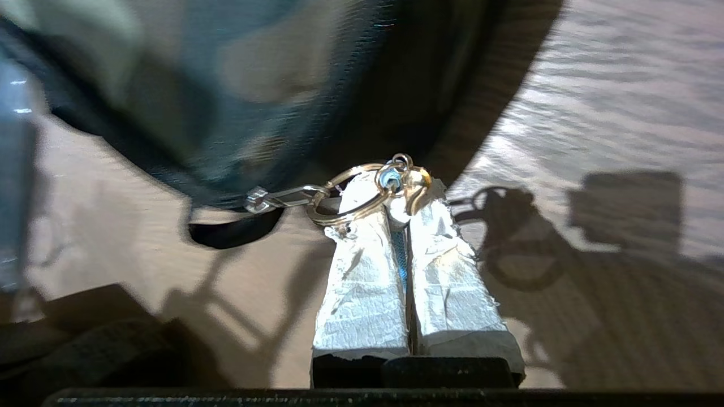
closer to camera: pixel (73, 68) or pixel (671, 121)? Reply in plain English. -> Pixel (73, 68) is nearer.
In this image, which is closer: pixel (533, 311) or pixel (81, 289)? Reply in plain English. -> Pixel (533, 311) is closer to the camera.
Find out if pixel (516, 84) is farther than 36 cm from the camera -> nope
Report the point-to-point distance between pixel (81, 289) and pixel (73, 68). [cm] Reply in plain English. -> That's roughly 43.6 cm.
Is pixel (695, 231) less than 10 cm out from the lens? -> nope
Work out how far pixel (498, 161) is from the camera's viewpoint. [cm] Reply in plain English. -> Somewhere near 26.6 cm.
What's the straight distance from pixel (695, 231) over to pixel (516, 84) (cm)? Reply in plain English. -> 14.7 cm
